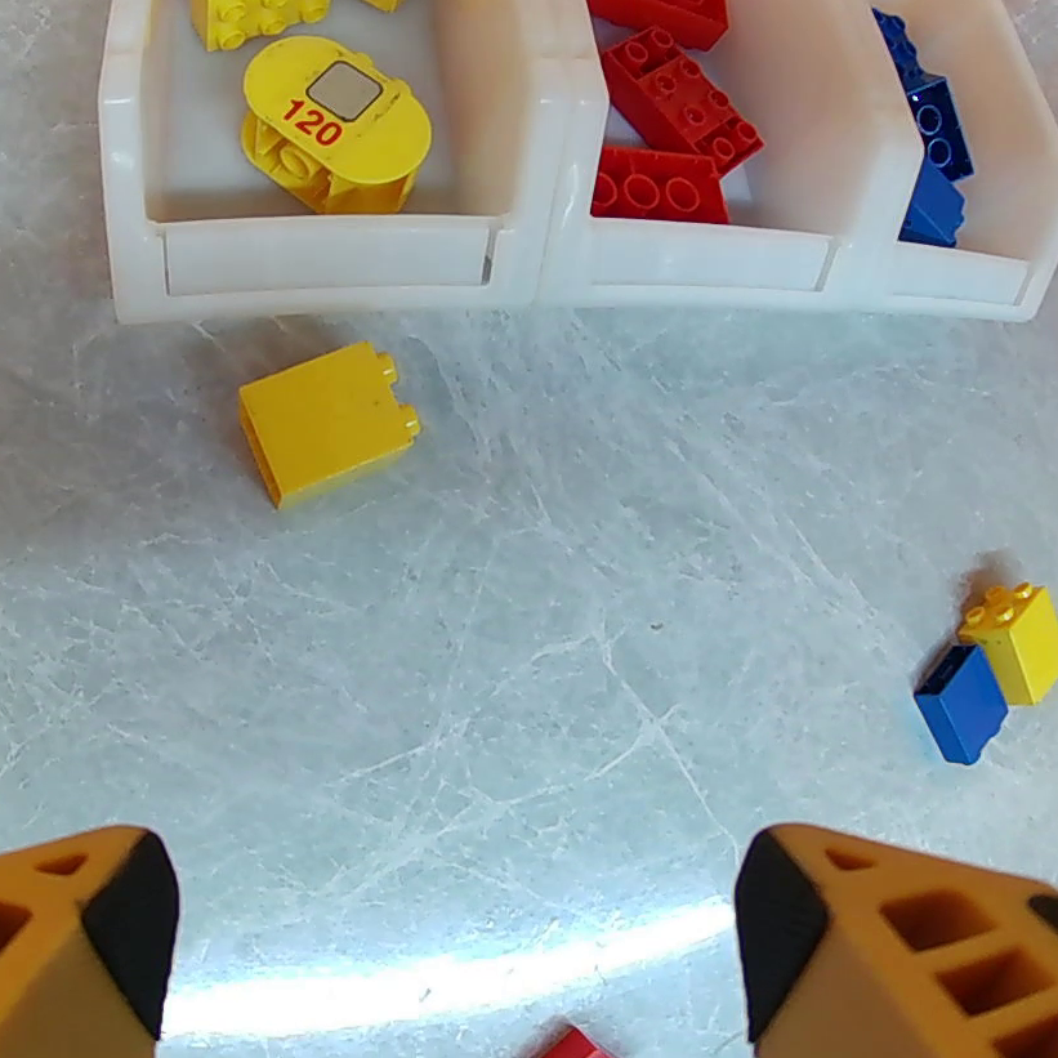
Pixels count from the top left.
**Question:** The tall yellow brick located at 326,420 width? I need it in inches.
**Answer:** The tall yellow brick located at 326,420: about 1.6 inches.

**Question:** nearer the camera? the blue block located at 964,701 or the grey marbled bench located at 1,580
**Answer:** The grey marbled bench is nearer the lens.

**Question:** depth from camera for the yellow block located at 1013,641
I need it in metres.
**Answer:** Maybe 0.268 metres.

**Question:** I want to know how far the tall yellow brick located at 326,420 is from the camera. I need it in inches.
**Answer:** The camera is 9.1 inches from the tall yellow brick located at 326,420.

